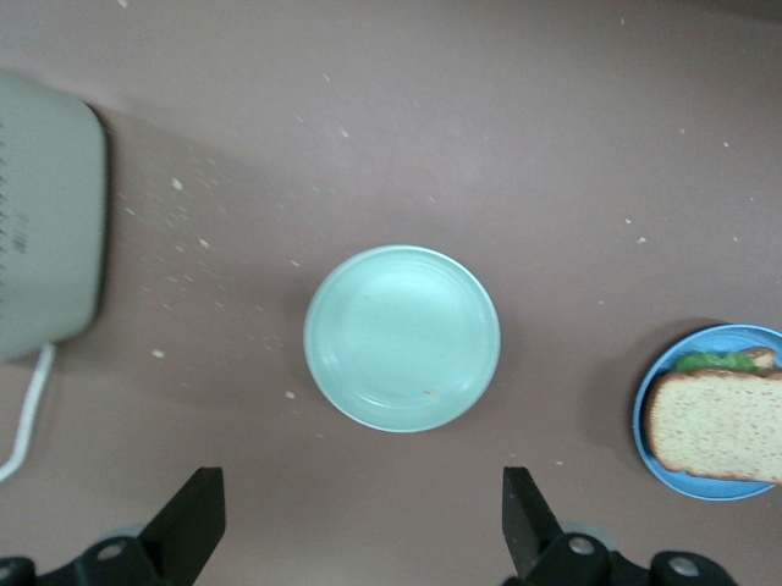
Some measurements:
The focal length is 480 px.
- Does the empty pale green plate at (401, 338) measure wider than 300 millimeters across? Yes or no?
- no
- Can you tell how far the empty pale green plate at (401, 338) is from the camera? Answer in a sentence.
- The depth is 506 millimeters.
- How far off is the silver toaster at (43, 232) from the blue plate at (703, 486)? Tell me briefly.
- Close to 705 millimeters.
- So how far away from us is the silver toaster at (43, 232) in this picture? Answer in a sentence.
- I'd estimate 398 millimeters.
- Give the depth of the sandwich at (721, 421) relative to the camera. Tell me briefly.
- About 477 millimeters.
